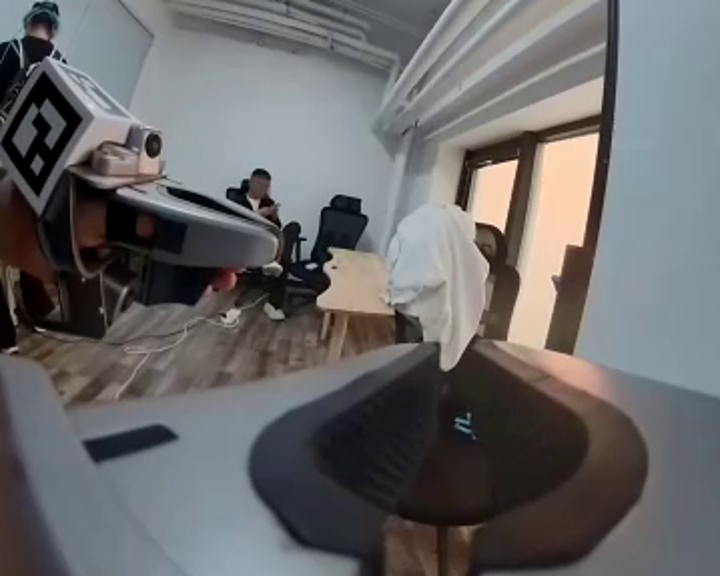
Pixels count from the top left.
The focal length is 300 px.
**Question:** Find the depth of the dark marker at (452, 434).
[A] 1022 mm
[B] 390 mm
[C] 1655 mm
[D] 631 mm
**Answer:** A

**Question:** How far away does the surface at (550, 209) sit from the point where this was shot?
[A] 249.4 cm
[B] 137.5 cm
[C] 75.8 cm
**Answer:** B

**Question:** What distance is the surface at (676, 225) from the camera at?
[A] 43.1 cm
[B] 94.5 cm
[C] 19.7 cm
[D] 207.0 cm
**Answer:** C

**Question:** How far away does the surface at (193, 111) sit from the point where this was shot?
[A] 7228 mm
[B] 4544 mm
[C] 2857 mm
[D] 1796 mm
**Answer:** C

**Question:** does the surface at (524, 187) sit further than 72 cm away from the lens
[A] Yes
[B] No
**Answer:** A

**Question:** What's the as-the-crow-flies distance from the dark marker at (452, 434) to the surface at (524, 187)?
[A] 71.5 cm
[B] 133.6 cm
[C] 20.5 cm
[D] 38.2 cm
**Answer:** B

